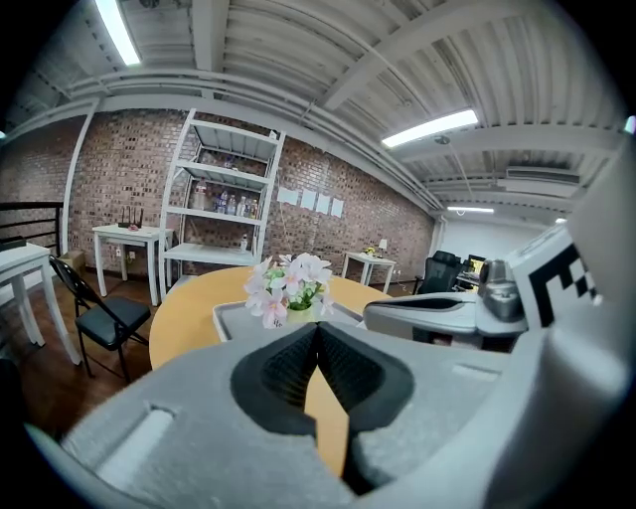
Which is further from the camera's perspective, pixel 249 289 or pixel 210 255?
pixel 210 255

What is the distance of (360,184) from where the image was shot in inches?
103.21

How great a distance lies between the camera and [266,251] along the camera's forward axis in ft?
6.87

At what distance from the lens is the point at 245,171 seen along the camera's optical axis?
1.72 m

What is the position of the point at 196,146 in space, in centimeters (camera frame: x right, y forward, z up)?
(-151.9, 132.7, 132.0)

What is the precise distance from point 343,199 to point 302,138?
119.3cm

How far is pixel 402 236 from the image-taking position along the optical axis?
3609 mm

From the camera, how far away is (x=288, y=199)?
6.858ft

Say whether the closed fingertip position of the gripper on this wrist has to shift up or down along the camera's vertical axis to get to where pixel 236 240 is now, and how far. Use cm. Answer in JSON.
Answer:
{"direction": "up", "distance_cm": 21.4}

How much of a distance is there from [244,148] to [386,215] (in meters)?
2.92

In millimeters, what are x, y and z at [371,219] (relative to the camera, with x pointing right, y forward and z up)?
(1079, 2918, 673)

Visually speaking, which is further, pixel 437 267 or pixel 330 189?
pixel 330 189

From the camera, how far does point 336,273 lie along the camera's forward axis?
109.49 inches

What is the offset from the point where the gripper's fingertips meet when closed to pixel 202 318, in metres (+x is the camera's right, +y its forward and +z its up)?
(-0.315, 0.211, -0.123)

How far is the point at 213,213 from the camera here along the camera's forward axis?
3.822 feet

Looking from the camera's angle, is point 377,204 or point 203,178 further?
point 377,204

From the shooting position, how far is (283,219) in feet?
6.93

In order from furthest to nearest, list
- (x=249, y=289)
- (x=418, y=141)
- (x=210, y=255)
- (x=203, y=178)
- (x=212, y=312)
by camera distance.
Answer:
(x=418, y=141)
(x=203, y=178)
(x=210, y=255)
(x=212, y=312)
(x=249, y=289)

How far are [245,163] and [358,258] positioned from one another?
7.123ft

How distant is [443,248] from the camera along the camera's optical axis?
429.0 cm

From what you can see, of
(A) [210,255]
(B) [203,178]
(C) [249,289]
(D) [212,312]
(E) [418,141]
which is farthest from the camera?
(E) [418,141]

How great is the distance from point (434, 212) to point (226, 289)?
5548 mm

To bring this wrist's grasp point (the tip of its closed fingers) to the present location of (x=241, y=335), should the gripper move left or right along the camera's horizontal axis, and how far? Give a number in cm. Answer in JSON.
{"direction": "left", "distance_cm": 18.2}

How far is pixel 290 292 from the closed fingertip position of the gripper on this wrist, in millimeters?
150

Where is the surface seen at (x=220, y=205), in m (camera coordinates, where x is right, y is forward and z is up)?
(-0.936, 1.253, 0.449)

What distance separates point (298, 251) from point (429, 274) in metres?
1.98

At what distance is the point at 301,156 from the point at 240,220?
4.720ft
